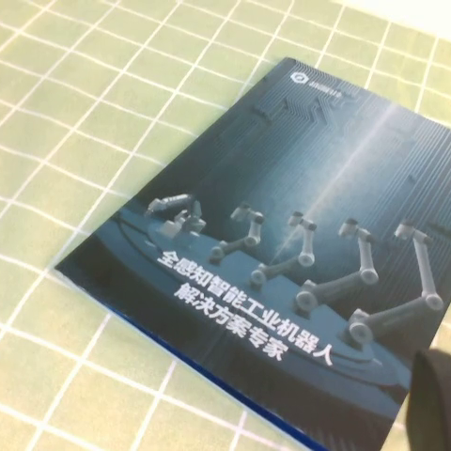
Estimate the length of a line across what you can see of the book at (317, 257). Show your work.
Real size ≈ 22.6 cm
Opposite edges: (153, 178), (442, 318)
Size in the image = √((442 - 153)² + (318 - 178)²) = 321 px
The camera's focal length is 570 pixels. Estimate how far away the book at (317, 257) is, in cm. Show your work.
Distance = focal length · real size / size in the image = 570 · 22.6 / 321 = 40.1 cm
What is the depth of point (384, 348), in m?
0.372
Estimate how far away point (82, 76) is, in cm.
47.2
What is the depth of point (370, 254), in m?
0.413
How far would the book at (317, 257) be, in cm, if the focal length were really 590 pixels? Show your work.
Distance = focal length · real size / size in the image = 590 · 22.6 / 321 = 41.5 cm
